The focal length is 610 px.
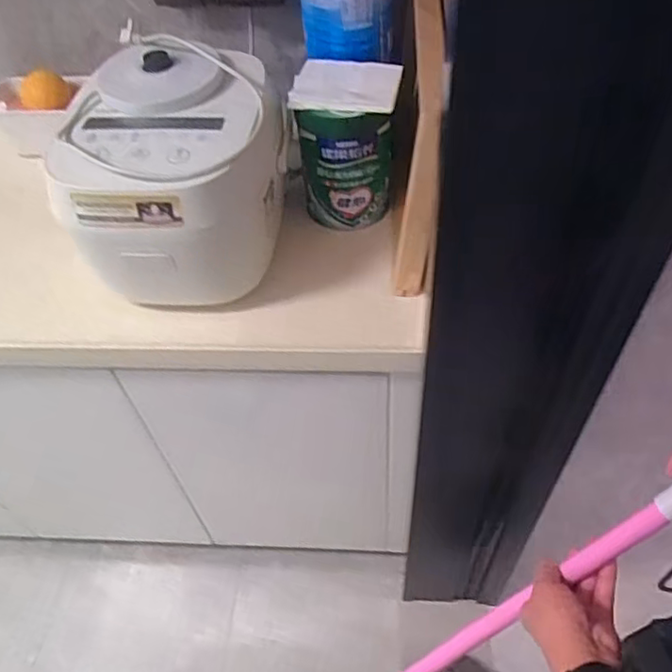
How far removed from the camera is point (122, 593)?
1409 mm

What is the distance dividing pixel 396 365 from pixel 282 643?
2.783 ft

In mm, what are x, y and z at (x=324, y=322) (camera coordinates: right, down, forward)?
(-14, -17, 784)

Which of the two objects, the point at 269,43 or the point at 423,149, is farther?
the point at 269,43

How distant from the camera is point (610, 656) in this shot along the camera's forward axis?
502mm

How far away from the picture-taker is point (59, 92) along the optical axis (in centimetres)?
99.7

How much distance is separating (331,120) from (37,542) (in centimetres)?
124.1

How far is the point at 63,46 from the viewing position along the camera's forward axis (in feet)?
3.40

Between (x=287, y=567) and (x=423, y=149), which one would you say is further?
(x=287, y=567)

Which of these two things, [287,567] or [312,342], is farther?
[287,567]

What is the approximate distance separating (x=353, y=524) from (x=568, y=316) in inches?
26.59

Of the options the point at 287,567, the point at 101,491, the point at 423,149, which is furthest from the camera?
the point at 287,567

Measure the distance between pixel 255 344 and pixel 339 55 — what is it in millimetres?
402

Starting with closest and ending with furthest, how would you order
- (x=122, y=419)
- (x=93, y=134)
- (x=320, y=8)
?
(x=93, y=134) → (x=320, y=8) → (x=122, y=419)

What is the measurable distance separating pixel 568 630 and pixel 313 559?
3.071 ft

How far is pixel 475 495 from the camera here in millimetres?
1324

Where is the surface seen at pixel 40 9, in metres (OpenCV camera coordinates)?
(-0.477, -0.528, 0.984)

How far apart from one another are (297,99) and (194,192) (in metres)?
0.22

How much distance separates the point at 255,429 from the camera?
117.8cm

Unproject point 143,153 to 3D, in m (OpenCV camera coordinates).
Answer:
(-0.211, -0.201, 0.672)

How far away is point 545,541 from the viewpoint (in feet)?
4.59

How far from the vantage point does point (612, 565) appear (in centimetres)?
59.1

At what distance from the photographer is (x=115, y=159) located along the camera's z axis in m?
0.66
